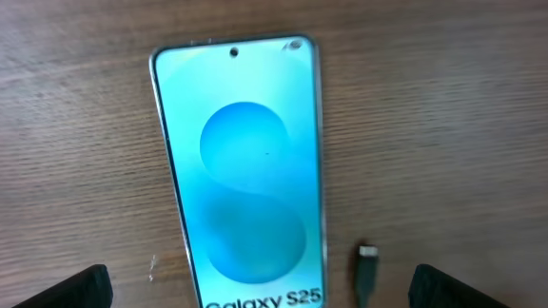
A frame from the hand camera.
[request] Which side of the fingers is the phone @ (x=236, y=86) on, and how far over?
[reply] Laterally, the phone @ (x=236, y=86) lies away from the gripper tips by 1.1 centimetres left.
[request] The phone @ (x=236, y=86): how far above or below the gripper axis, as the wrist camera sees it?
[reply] In the tool frame, the up-or-down offset from the tool line to the phone @ (x=236, y=86) is 4.7 centimetres up.
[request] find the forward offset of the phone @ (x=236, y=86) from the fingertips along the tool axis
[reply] The remaining forward travel before the fingers are even with the phone @ (x=236, y=86) is 6.5 centimetres.
